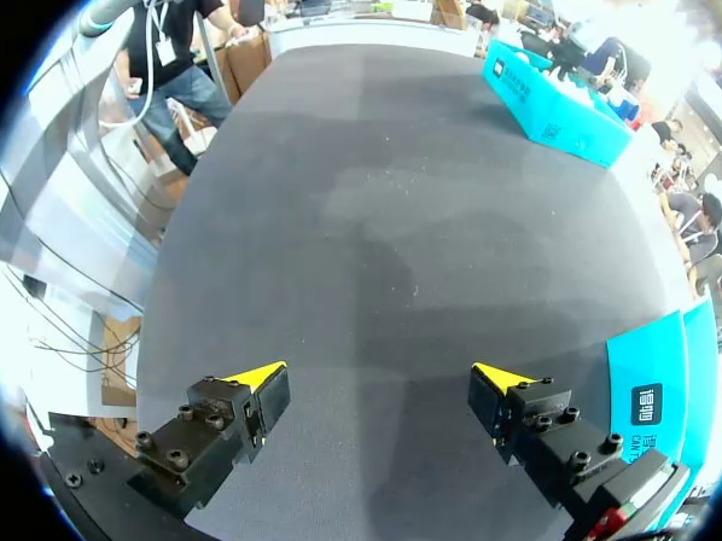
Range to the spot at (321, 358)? 23.7 centimetres
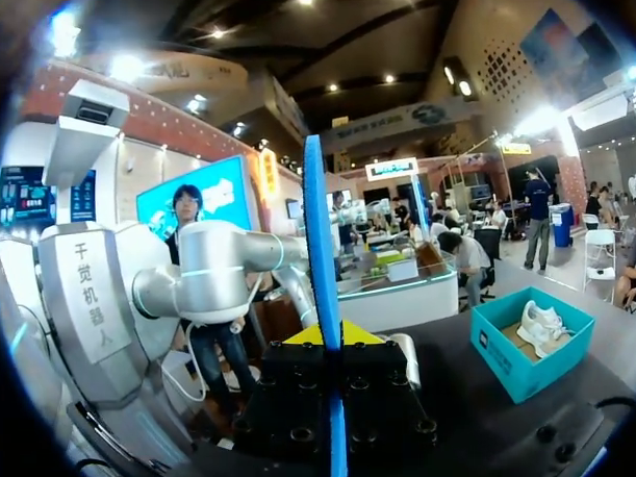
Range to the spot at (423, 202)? 265.9 centimetres
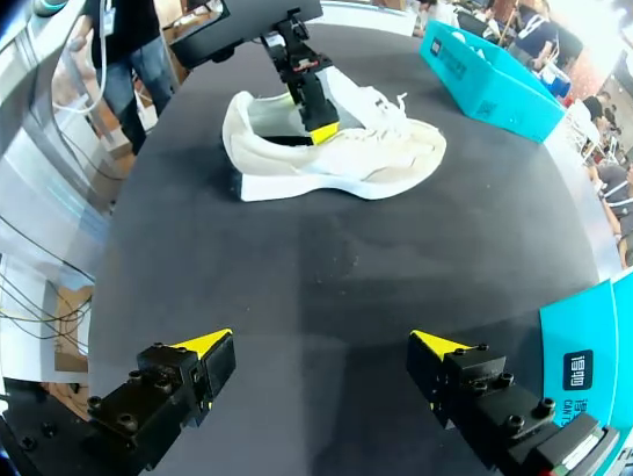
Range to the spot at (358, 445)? 18.0 centimetres
